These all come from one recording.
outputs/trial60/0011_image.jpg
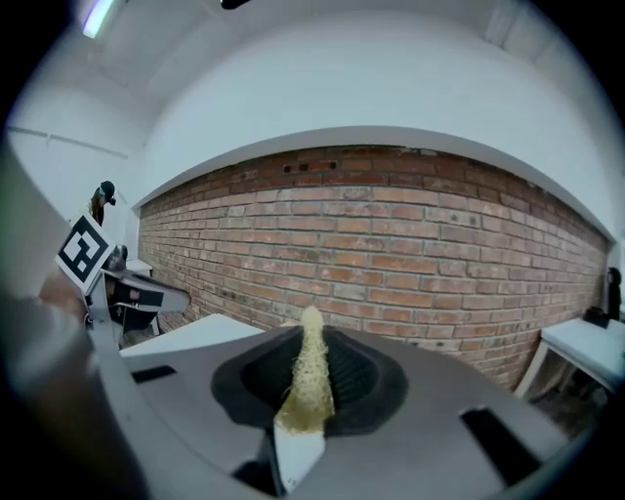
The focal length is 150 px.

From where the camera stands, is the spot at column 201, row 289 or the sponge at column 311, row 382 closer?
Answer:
sponge at column 311, row 382
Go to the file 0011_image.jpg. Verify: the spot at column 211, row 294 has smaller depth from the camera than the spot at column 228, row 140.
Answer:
No.
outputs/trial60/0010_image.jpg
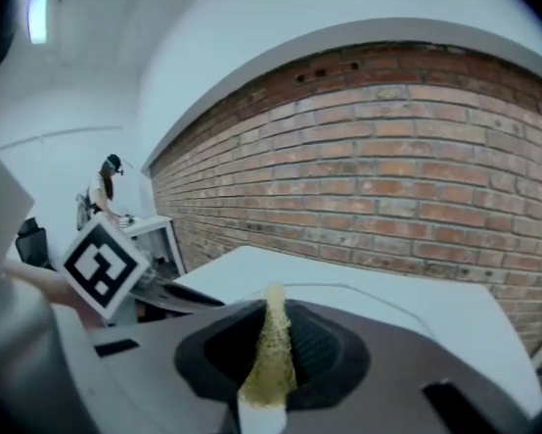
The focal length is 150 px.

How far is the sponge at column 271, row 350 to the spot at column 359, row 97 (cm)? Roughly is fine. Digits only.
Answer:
59
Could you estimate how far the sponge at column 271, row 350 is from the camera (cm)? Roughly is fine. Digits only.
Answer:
8
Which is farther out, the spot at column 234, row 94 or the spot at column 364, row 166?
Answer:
spot at column 234, row 94
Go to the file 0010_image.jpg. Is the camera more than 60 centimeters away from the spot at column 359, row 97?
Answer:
No.
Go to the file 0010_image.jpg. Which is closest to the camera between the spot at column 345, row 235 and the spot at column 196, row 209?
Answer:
spot at column 345, row 235
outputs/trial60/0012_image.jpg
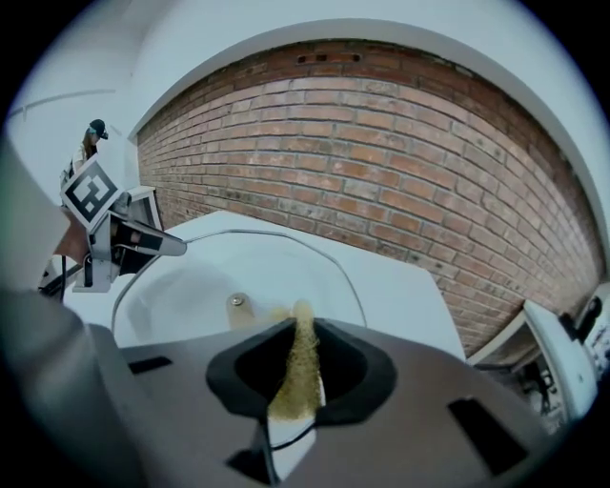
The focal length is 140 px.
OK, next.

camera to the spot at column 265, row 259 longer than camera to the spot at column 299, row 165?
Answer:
No.
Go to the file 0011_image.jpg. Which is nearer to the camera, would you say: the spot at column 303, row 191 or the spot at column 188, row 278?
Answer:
spot at column 303, row 191
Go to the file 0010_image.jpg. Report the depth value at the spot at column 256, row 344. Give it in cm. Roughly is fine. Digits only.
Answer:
9
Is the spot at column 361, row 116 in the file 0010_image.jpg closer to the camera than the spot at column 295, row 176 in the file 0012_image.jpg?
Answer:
Yes.
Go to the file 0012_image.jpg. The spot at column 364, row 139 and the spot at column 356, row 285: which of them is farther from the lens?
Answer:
spot at column 364, row 139
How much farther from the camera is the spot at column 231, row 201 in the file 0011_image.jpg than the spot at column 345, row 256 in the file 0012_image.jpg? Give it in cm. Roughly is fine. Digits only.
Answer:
28
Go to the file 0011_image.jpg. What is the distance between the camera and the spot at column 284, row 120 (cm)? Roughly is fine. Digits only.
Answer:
41
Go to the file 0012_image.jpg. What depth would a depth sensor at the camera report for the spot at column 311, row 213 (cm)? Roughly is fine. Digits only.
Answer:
54
